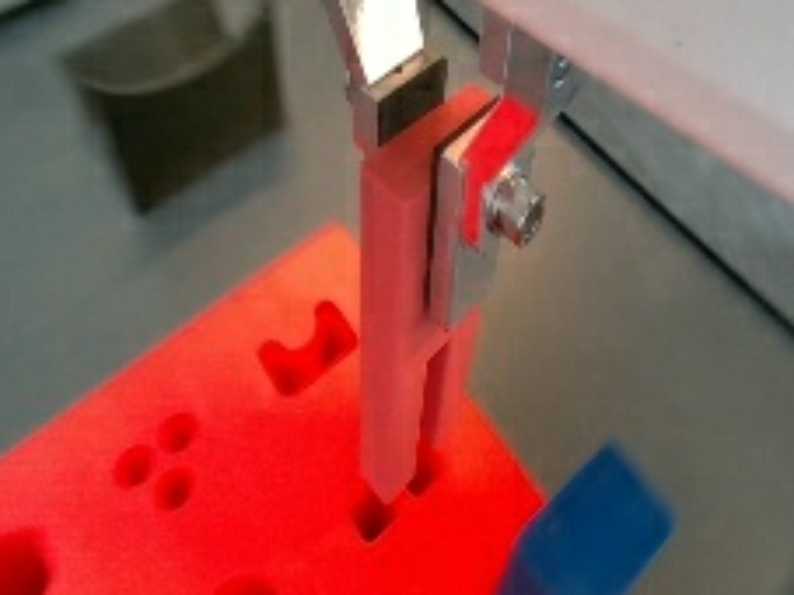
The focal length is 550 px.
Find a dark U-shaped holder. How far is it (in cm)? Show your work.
Location: (176, 96)
Edges: (110, 129), (276, 46)
Size in pixels = √((276 − 110)² + (129 − 46)²) = 186 px
Real size ≈ 11.3 cm
Depth = focal length × real size ÷ size in pixels = 550 × 11.3 ÷ 186 = 33.4 cm
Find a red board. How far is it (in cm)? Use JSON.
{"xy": [110, 568], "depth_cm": 21.4}
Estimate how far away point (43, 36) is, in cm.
44.7
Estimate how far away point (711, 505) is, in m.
0.282
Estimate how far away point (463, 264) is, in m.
0.129
